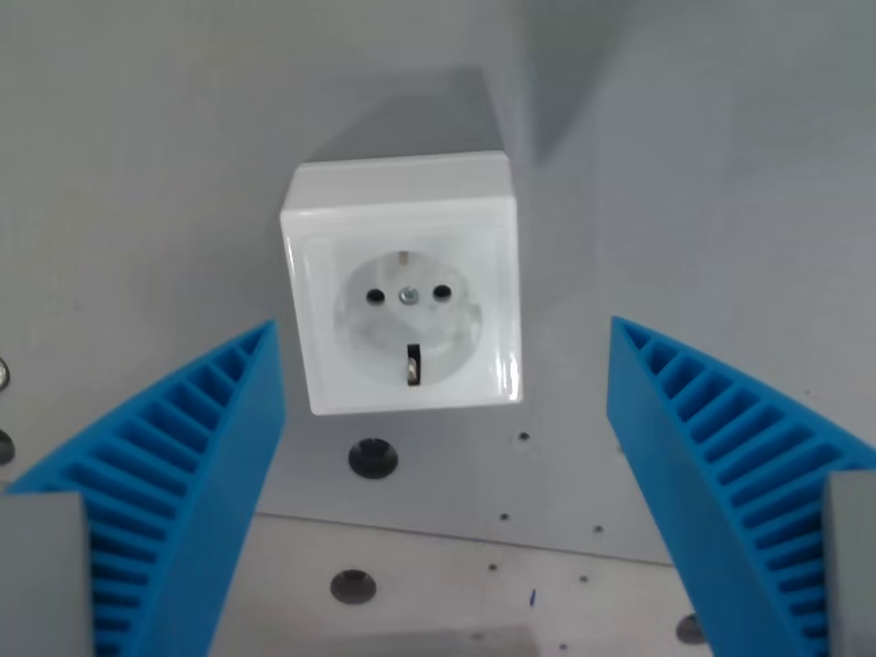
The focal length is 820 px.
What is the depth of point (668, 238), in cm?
26.4
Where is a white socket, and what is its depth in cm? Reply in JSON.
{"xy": [403, 242], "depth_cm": 21.3}
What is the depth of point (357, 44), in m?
0.238
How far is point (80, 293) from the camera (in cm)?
27.2
